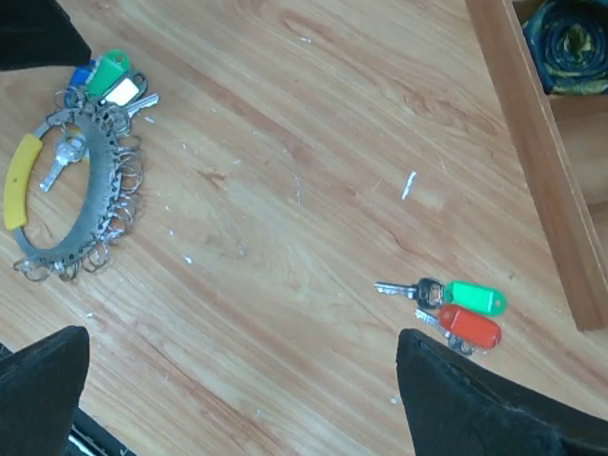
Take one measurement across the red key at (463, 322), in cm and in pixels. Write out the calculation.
True size ≈ 4.9 cm
Edges: (440, 311), (499, 341)
Size in the image = √((499 − 440)² + (341 − 311)²) = 66 px
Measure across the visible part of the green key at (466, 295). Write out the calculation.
True size ≈ 4.8 cm
Edges: (444, 290), (505, 305)
Size in the image = √((505 − 444)² + (305 − 290)²) = 63 px
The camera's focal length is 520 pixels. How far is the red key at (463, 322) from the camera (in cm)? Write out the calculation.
Depth = focal length × true size ÷ size in the image = 520 × 4.9 ÷ 66 = 38.6 cm
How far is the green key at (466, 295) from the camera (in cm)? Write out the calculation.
Depth = focal length × true size ÷ size in the image = 520 × 4.8 ÷ 63 = 39.6 cm
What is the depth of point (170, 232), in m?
0.412
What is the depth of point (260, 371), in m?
0.390
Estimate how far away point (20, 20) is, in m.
0.301
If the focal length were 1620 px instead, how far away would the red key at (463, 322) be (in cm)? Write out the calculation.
Depth = focal length × true size ÷ size in the image = 1620 × 4.9 ÷ 66 = 120.3 cm
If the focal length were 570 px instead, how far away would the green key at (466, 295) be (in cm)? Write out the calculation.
Depth = focal length × true size ÷ size in the image = 570 × 4.8 ÷ 63 = 43.4 cm
